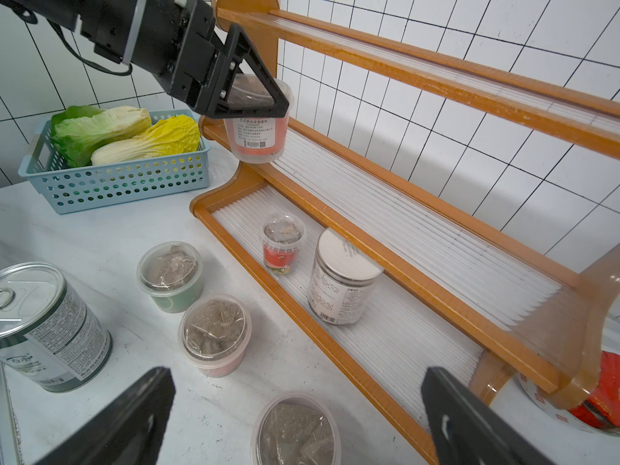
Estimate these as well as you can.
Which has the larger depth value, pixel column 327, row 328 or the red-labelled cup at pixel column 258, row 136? That would be pixel column 327, row 328.
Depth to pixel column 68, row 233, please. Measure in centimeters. 42.3 centimeters, roughly.
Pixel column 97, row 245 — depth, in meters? It's 0.416 meters away.
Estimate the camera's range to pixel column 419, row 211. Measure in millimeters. 342 millimeters from the camera.
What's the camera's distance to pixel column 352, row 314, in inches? 13.5 inches or so.
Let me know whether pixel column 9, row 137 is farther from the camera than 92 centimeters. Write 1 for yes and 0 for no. 0
